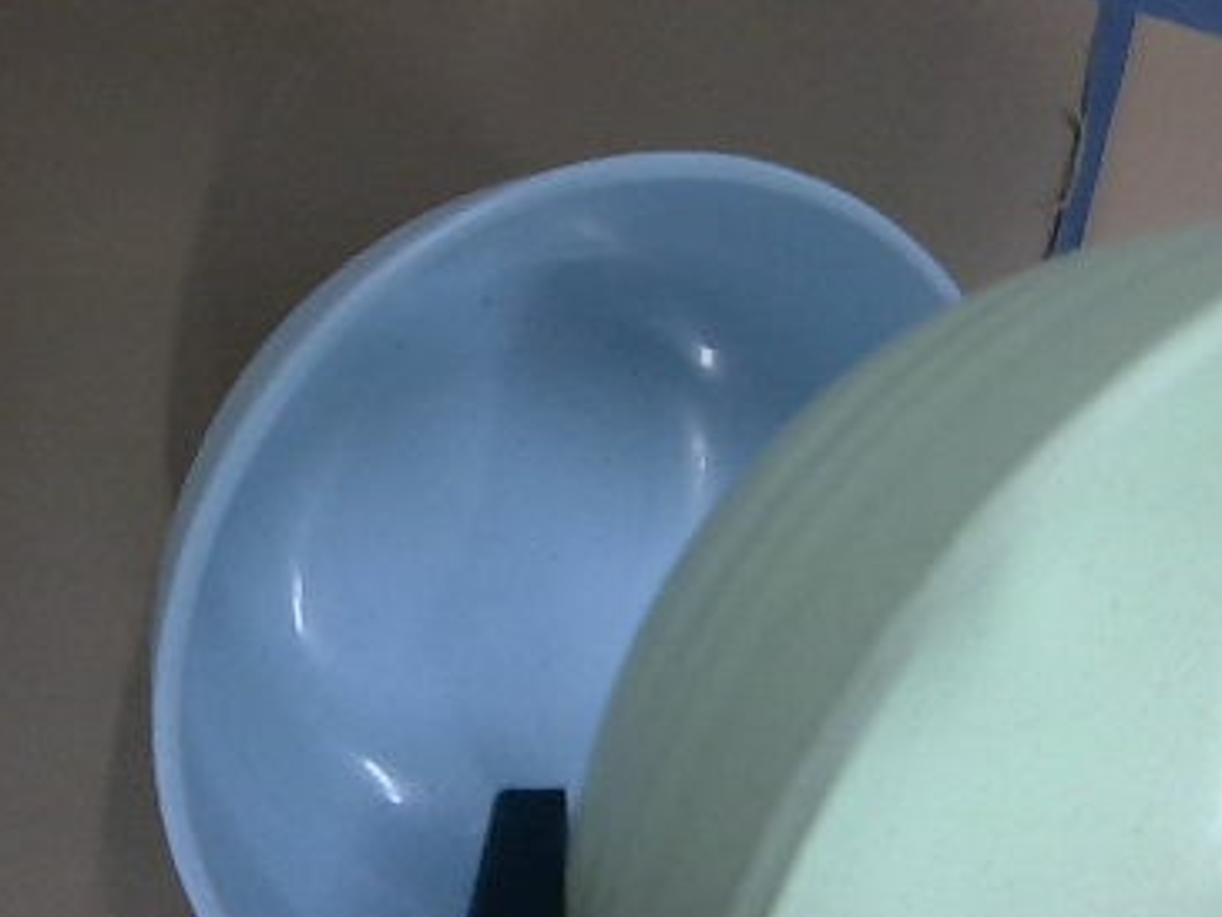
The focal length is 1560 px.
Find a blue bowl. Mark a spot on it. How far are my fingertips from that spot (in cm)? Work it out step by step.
Where the fingertips would meet: at (579, 887), depth: about 16.0 cm
Blue bowl: at (454, 482), depth: about 24.8 cm
Ahead = object depth - fingertip depth = 24.8 - 16.0 = 8.8 cm
Right of the fingertips: about -1.3 cm
Down from the fingertips: about -3.3 cm
Straight-line distance = sqrt(ahead^2 + right^2 + down^2) = sqrt(8.8^2 + (-1.3)^2 + (-3.3)^2) = 9.5 cm
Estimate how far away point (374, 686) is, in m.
0.250
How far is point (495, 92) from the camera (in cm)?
24.8
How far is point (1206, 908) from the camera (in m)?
0.176
